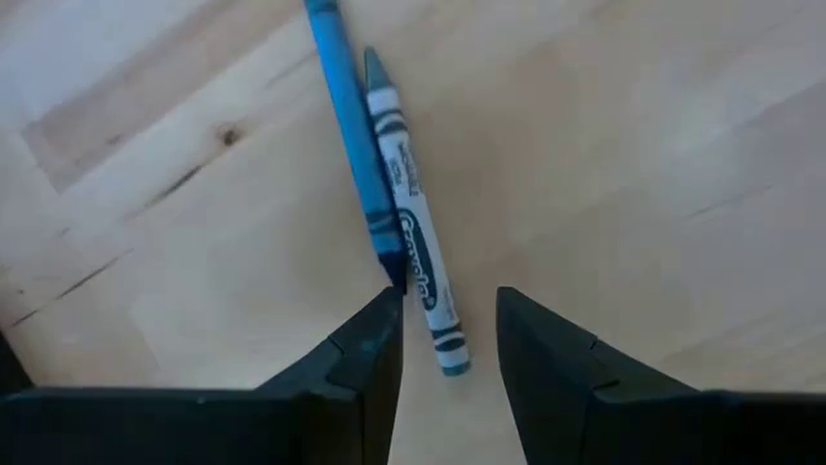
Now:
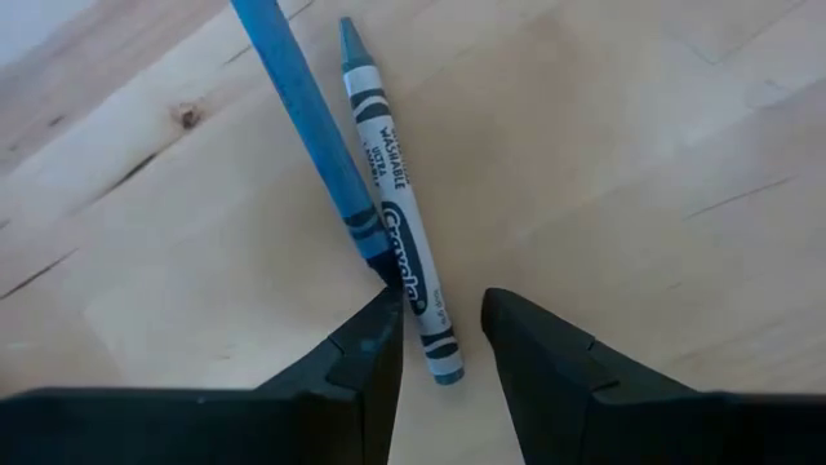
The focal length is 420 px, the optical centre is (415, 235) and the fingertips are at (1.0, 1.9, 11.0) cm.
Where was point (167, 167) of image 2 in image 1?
[209, 179]
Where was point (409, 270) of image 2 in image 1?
[421, 269]
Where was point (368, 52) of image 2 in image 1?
[388, 76]
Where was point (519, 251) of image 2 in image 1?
[520, 252]
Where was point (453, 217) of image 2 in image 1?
[461, 221]
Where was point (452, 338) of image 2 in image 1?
[459, 333]
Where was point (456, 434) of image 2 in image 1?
[462, 425]
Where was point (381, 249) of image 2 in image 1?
[394, 248]
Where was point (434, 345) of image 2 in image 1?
[442, 339]
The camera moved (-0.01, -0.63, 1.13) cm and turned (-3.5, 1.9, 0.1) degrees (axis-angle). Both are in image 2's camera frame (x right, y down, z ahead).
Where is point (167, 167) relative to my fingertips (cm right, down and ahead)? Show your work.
Match in image 1: (209, 179)
Lens distortion: small
Corrected for the turn = (209, 179) rotated by (3.5, -1.9, -0.1) degrees = (189, 152)
Disparity in x = 189 - 167 = 22 px
Pixels from centre = 189 - 415 = -226 px
Depth = (focal length * move right - pixels from centre * move ahead) / disparity = (420 * (-0.01) - (-226) * 1.13) / 22 = (-4.2 - (-255.38)) / 22 = 251.18 / 22 = 11.4 cm
Right of the camera = (x - centre x) * depth / focal length = (167 - 415) * 11.4 / 420 = -6.7 cm
Down from the camera = (y - centre y) * depth / focal length = (167 - 235) * 11.4 / 420 = -1.8 cm
Offset = (right, down, depth) - fingertips = (-6.7, -1.8, 11.4) - (1.0, 1.9, 11.0) = (-7.7, -3.7, 0.4) cm
If I closed now, would that point be between the fingertips? no
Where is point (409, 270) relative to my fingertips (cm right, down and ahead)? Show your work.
Match in image 1: (421, 269)
Lens distortion: small
Corrected for the turn = (421, 269) rotated by (3.5, -1.9, -0.1) degrees = (407, 243)
Disparity in y = 243 - 270 = -27 px
Pixels from centre = 243 - 235 = 8 px
Depth = (focal length * move down - pixels from centre * move ahead) / disparity = (420 * (-0.63) - 8 * 1.13) / (-27) = (-264.6 - 9.04) / (-27) = -273.64 / (-27) = 10.1 cm
Right of the camera = (x - centre x) * depth / focal length = (409 - 415) * 10.1 / 420 = -0.1 cm
Down from the camera = (y - centre y) * depth / focal length = (270 - 235) * 10.1 / 420 = 0.8 cm
Offset = (right, down, depth) - fingertips = (-0.1, 0.8, 10.1) - (1.0, 1.9, 11.0) = (-1.1, -1.1, -0.9) cm
If I closed now, would that point be between the fingertips? maybe
